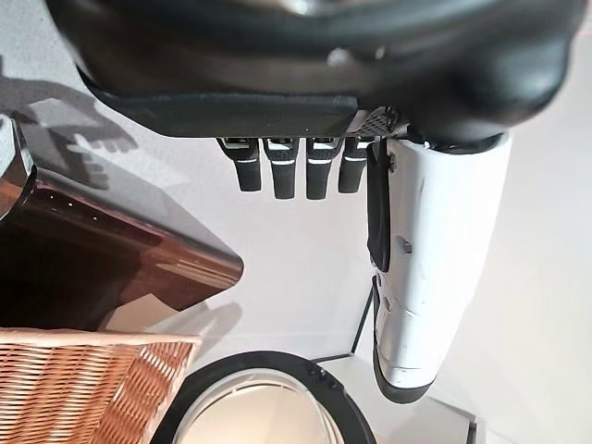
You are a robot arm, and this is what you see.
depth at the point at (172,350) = 42 centimetres
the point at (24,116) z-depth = 47 centimetres
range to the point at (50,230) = 28 centimetres
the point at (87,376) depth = 35 centimetres
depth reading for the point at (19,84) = 46 centimetres
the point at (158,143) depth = 65 centimetres
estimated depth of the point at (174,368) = 42 centimetres
